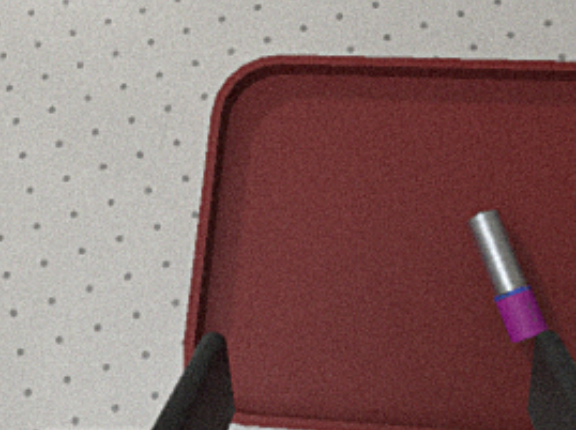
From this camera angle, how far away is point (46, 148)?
0.27m

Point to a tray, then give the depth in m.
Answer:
[399,274], 0.221 m

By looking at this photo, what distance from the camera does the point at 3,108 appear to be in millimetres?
283

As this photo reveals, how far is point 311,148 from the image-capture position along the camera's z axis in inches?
9.54

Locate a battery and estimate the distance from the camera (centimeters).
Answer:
(506, 274), 19.8 centimeters

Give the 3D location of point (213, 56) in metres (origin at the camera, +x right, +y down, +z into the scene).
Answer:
(-0.032, -0.071, 0.267)

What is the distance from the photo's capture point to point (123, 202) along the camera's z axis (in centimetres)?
25.8

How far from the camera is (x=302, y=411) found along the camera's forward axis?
8.53 inches

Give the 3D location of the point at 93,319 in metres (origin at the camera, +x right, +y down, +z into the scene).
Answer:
(-0.080, 0.045, 0.248)

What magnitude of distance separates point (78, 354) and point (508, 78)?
0.21 m

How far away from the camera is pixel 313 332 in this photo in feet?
0.73

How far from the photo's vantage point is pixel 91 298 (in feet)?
0.82

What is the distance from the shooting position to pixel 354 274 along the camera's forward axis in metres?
0.23
